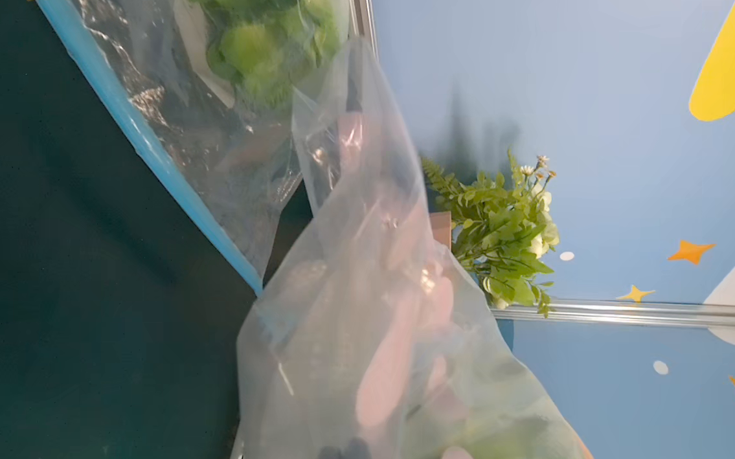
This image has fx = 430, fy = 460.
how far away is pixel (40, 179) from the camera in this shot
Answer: 7.3 in
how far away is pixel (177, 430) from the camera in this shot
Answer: 11.4 in
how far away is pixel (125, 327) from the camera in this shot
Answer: 9.5 in
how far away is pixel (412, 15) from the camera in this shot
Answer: 20.8 in
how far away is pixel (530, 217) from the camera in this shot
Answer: 24.0 in
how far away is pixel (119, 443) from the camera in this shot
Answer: 9.4 in
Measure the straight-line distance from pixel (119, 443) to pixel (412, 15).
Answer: 19.6 in
